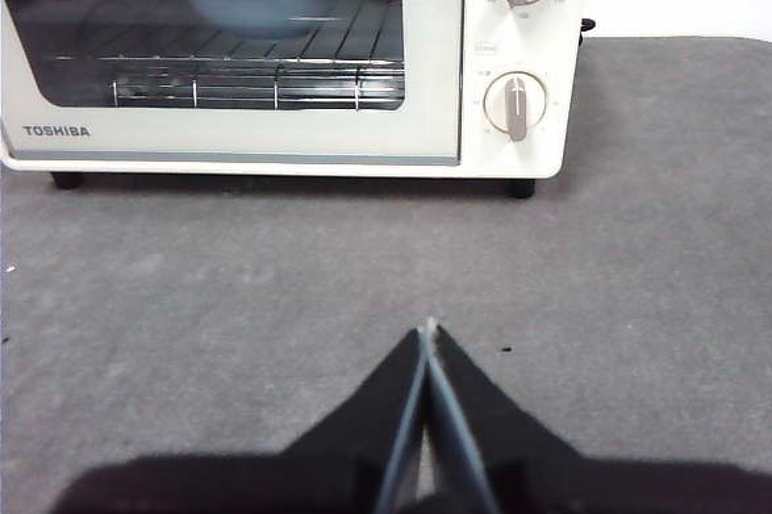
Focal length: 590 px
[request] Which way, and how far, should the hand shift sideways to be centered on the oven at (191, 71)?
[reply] left by 141 mm
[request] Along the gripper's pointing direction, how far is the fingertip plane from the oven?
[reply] 245 mm
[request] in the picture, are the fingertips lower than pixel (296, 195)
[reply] yes
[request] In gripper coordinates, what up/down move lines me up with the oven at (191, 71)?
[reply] up by 31 mm
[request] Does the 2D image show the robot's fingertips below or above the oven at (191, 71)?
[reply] below
